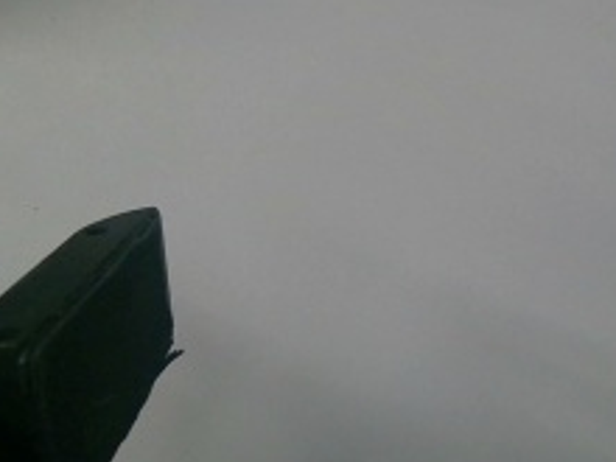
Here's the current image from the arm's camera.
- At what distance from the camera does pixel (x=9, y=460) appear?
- roughly 0.065 m
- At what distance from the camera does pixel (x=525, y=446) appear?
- roughly 0.139 m
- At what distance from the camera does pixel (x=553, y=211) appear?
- roughly 0.188 m
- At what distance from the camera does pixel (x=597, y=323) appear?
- roughly 0.163 m
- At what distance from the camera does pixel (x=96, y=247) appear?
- roughly 0.082 m
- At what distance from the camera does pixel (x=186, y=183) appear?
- roughly 0.180 m
